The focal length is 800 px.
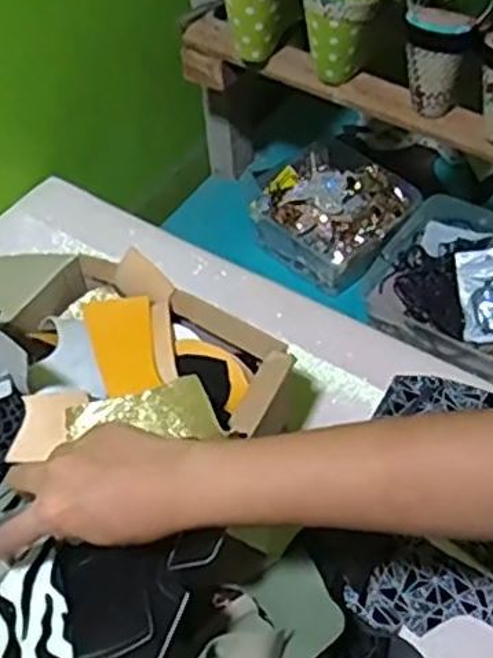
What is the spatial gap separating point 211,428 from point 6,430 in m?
0.143

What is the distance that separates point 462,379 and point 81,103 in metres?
0.487

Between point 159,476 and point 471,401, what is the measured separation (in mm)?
326

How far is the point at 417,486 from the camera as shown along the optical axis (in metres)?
0.386

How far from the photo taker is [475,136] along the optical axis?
706 mm

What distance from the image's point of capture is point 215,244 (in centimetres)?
96.7

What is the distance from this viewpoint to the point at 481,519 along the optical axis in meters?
0.380

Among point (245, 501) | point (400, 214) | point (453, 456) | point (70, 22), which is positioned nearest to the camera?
point (453, 456)

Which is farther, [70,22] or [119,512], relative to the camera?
[70,22]

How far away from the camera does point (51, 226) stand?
0.799 m

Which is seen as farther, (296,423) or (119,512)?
(296,423)

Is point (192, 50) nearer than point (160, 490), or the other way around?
point (160, 490)

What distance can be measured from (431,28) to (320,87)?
16.3 centimetres

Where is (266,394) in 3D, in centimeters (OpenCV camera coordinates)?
(1.5, 4.8, 57.2)

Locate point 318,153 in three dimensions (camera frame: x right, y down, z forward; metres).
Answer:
(0.088, -0.210, 0.968)

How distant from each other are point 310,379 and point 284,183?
0.353 m

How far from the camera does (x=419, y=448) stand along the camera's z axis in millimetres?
383

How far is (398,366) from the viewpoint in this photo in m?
0.685

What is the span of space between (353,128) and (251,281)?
0.429 meters

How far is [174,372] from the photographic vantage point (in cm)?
57.9

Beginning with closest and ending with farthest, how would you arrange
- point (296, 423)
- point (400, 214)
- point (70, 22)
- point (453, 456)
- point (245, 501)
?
point (453, 456), point (245, 501), point (296, 423), point (70, 22), point (400, 214)

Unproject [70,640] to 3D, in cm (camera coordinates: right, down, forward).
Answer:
(-10.1, 18.1, 46.2)

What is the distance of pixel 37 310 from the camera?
62.5 centimetres
